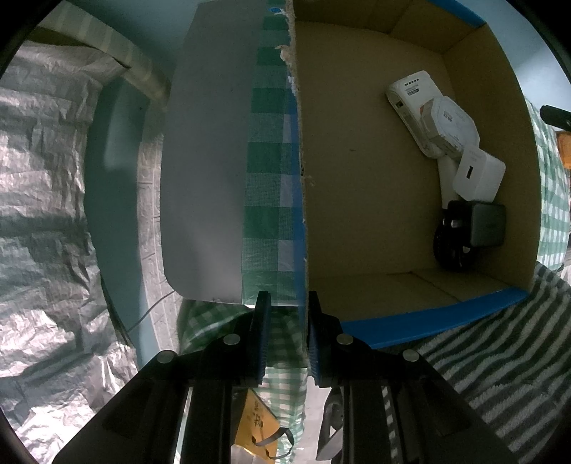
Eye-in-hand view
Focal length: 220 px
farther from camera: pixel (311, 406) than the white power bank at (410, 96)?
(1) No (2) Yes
(2) Yes
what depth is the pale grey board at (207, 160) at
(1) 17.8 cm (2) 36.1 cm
(1) 17.8 cm
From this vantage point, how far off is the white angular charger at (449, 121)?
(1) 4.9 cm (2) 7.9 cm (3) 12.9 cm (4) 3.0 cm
(3) 12.9 cm
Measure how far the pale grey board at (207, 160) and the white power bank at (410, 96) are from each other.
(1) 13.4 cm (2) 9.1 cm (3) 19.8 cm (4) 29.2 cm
(3) 19.8 cm
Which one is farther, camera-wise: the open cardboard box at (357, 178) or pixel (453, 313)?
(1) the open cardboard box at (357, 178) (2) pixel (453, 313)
(1) the open cardboard box at (357, 178)
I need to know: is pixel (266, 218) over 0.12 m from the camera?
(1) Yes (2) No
(1) Yes
